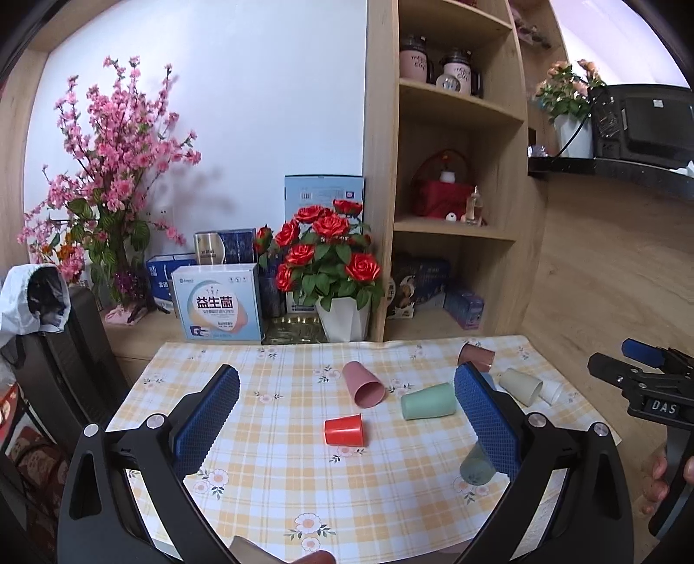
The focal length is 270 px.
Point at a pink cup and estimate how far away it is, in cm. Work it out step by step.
Position in the image: (367, 390)
Endpoints: (350, 395), (372, 373)
Span in pixels = √((372 - 350)² + (395 - 373)²) = 31 px
Physical span ≈ 6.4 cm
Distance = focal length × physical span / span in pixels = 270 × 6.4 / 31 = 55.7 cm
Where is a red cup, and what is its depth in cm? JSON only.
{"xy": [345, 431], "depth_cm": 41.5}
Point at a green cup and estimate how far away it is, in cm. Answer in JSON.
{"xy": [437, 400], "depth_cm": 47.8}
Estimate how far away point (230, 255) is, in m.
0.808
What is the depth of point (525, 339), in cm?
77.2
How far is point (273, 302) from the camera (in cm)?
92.0
